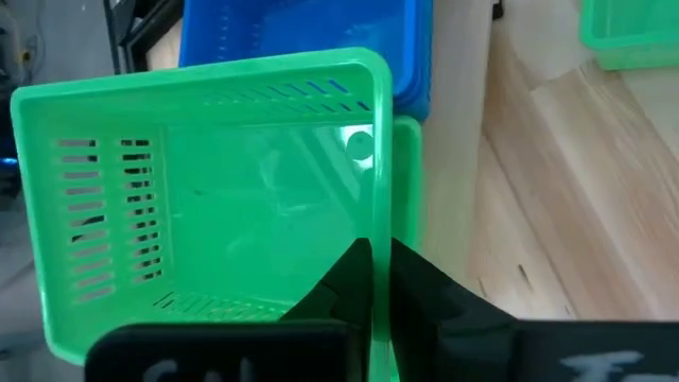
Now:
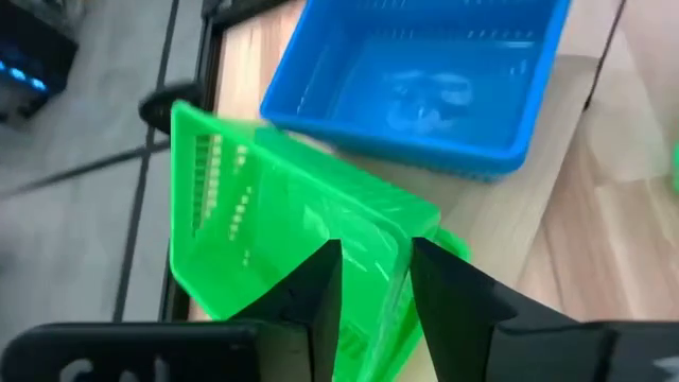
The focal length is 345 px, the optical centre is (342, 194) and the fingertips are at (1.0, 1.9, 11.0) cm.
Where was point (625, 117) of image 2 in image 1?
[539, 12]
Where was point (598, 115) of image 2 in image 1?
[515, 18]
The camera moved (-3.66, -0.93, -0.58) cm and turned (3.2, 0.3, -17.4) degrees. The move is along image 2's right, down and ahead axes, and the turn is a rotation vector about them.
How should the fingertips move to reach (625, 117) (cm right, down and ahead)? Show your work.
Same point in image 1: (539, 12)
Lens distortion: small
Corrected for the turn = (539, 12) rotated by (-3.2, -0.3, 17.4) degrees = (574, 101)
Shift in x = 574 − 625 = -51 px
Pixels from centre = 574 − 342 = 232 px
Depth = (focal length × move right − pixels from centre × move ahead) ÷ shift = (345 × (-3.66) − 232 × (-0.58)) ÷ (-51) = (-1262.7 − (-134.56)) ÷ (-51) = -1128.14 ÷ (-51) = 22.1 cm
Right of the camera ≈ 18.4 cm
Down from the camera ≈ -5.0 cm
From the fingertips = (right, down, depth) − fingertips = (18.4, -5.0, 22.1) − (1.0, 1.9, 11.0) = (17.4, -6.9, 11.1) cm
Between the fingers? no
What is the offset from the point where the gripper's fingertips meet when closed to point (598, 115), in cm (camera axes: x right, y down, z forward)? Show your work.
Same point in image 1: (515, 18)
Lens distortion: small
Corrected for the turn = (515, 18) rotated by (-3.2, -0.3, 17.4) degrees = (550, 99)
Shift in x = 550 − 598 = -48 px
Pixels from centre = 550 − 342 = 208 px
Depth = (focal length × move right − pixels from centre × move ahead) ÷ shift = (345 × (-3.66) − 208 × (-0.58)) ÷ (-48) = (-1262.7 − (-120.64)) ÷ (-48) = -1142.06 ÷ (-48) = 23.8 cm
Right of the camera ≈ 18.0 cm
Down from the camera ≈ -5.6 cm
From the fingertips = (right, down, depth) − fingertips = (18.0, -5.6, 23.8) − (1.0, 1.9, 11.0) = (17.0, -7.5, 12.8) cm
Between the fingers? no
